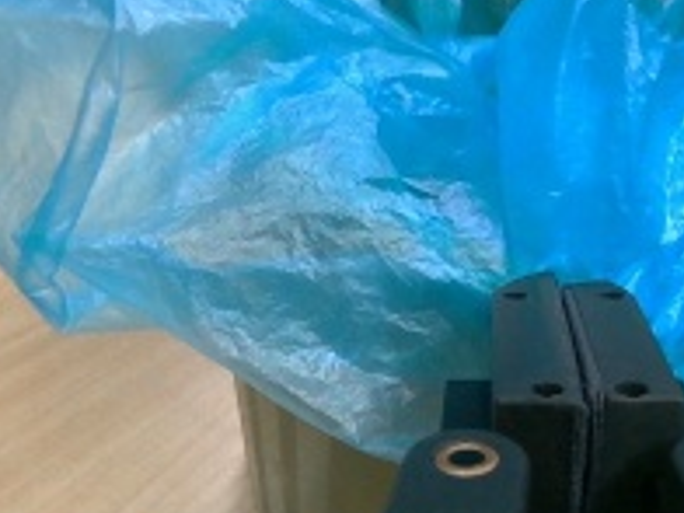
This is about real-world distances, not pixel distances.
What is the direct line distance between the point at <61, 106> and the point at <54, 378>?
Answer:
19.6 cm.
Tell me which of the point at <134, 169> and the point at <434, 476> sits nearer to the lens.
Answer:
The point at <434, 476>.
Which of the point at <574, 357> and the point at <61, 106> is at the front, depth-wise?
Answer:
The point at <574, 357>.
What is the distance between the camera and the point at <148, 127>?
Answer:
15.1 cm.
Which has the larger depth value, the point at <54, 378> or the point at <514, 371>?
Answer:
The point at <54, 378>.
